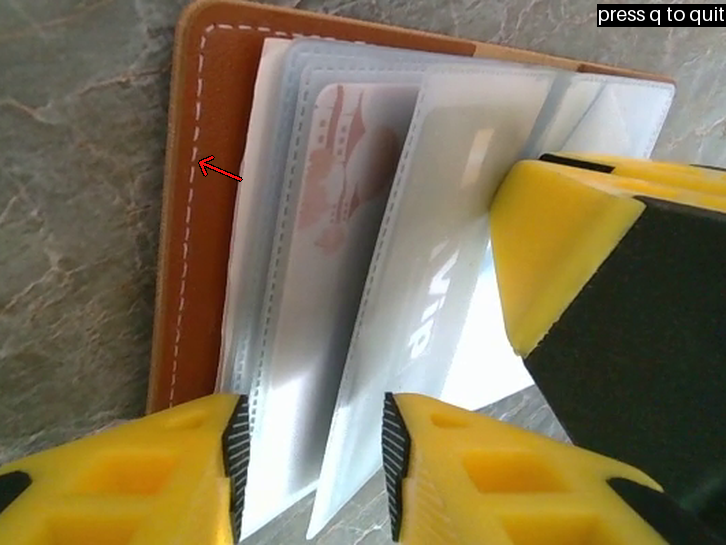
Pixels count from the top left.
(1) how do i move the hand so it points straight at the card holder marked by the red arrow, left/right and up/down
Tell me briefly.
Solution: Just 1.7 cm left and 4.6 cm up.
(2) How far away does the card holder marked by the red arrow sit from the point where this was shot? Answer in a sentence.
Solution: I'd estimate 7.6 cm.
